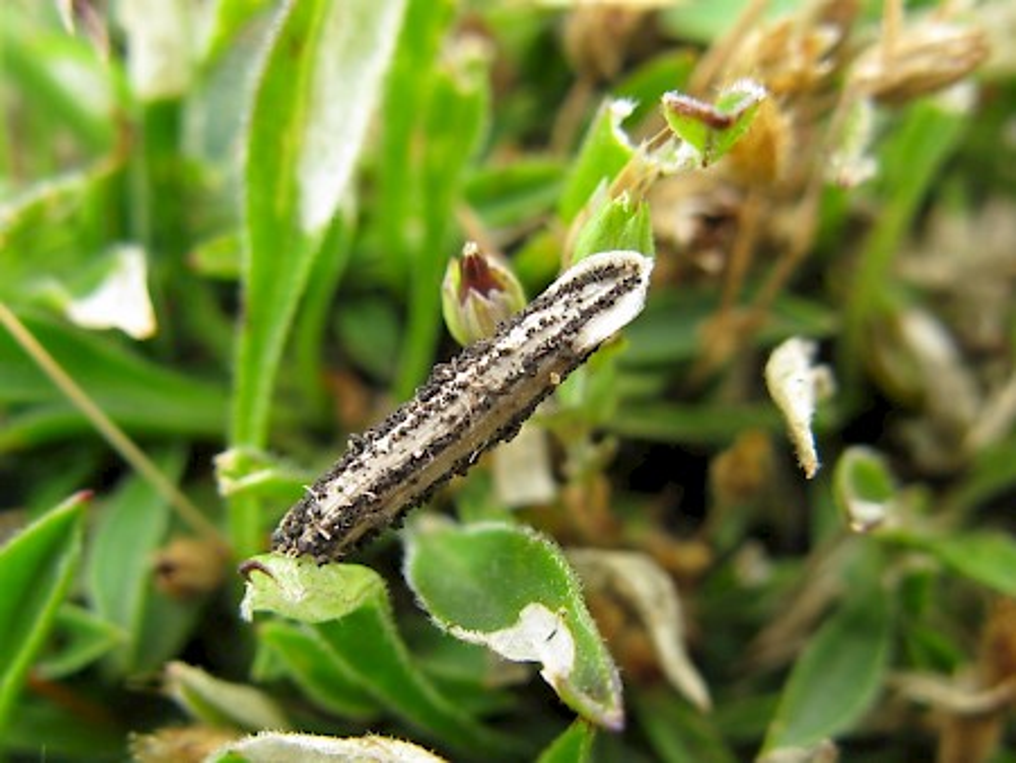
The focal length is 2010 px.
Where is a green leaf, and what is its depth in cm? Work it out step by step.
Pixel: (441, 202)
Endpoints: (405, 396), (463, 53)
Span in pixels = √((463 - 405)² + (396 - 53)²) = 348 px
Physical span ≈ 1.1 cm
Distance from the camera = focal length · physical span / span in pixels = 2010 · 1.1 / 348 = 6.4 cm
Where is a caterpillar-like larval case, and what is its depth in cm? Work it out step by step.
Pixel: (463, 409)
Endpoints: (274, 549), (649, 260)
Span in pixels = √((649 - 274)² + (549 - 260)²) = 473 px
Physical span ≈ 1.2 cm
Distance from the camera = focal length · physical span / span in pixels = 2010 · 1.2 / 473 = 5.1 cm
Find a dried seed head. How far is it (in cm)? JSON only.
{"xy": [920, 62], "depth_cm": 6.2}
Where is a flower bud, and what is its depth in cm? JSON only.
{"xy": [477, 294], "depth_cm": 5.2}
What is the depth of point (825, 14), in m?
0.065
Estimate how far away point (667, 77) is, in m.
0.069
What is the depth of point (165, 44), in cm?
6.7
